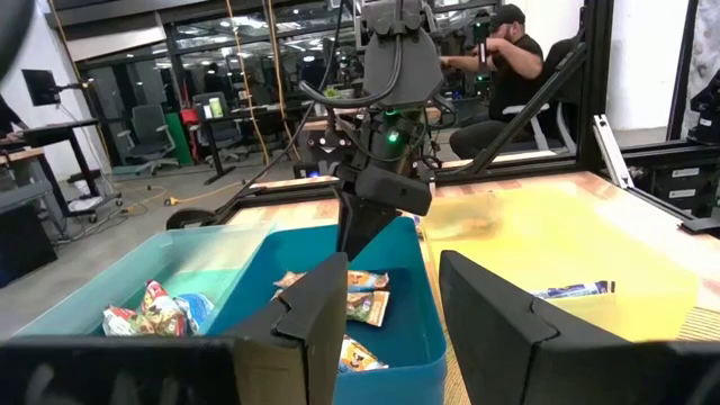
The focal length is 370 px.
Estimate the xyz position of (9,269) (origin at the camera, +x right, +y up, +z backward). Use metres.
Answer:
(-2.557, -0.457, -2.611)

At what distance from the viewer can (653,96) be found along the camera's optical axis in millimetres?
2811

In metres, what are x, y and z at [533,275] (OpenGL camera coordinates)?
(0.196, -0.079, -0.416)

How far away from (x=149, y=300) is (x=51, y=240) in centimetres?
374.9

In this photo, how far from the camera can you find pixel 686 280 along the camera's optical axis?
27.9 cm

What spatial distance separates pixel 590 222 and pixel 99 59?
546.1 cm

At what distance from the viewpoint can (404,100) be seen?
293 millimetres

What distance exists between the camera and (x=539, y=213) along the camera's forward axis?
1.643ft

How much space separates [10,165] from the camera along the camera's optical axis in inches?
109.63

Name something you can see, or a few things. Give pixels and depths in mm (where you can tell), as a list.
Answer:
- person (512, 56)
- yellow tray (630, 243): 339 mm
- teal tray (133, 286): 469 mm
- blue tray (411, 304): 397 mm

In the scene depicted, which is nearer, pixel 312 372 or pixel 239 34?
pixel 312 372

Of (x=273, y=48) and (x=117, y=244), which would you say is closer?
(x=117, y=244)

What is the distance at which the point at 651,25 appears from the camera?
2682 mm

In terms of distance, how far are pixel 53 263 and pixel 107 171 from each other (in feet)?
6.553

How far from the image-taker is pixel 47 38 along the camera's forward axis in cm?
395.6

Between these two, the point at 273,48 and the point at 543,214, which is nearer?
the point at 543,214

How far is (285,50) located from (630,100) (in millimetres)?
3486

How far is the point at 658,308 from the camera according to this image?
0.278 metres
